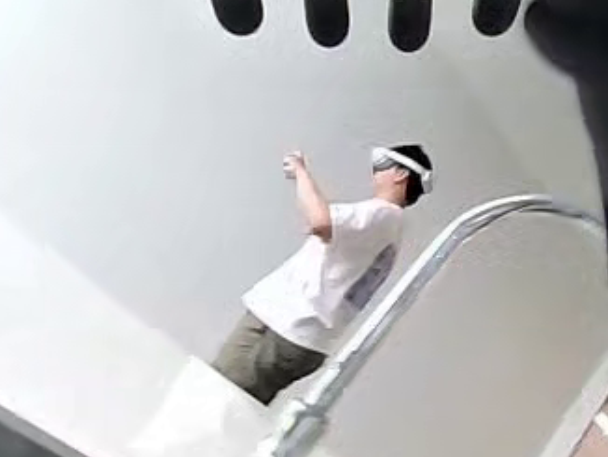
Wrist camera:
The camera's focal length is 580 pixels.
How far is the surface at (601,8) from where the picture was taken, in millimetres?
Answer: Roughly 48 mm from the viewpoint.
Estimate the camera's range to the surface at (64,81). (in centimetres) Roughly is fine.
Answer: 159 cm, roughly.
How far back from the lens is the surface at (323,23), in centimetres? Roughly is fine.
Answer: Its depth is about 20 cm.
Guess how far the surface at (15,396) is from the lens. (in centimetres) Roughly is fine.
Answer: Around 63 cm.
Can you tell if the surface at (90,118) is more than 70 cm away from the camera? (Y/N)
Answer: Y
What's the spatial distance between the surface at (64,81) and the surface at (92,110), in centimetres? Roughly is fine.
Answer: Somewhere around 9 cm.
